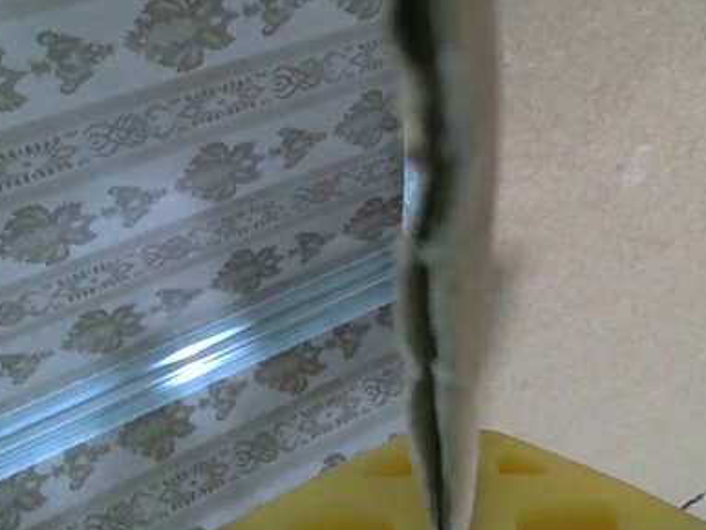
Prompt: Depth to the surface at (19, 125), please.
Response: Depth: 18.8 inches.

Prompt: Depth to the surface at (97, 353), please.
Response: Depth: 27.6 inches.

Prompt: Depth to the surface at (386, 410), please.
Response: Depth: 28.3 inches.

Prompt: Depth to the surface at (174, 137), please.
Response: Depth: 21.3 inches.

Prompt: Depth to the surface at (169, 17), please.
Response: Depth: 18.1 inches.

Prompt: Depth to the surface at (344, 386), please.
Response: Depth: 28.9 inches.

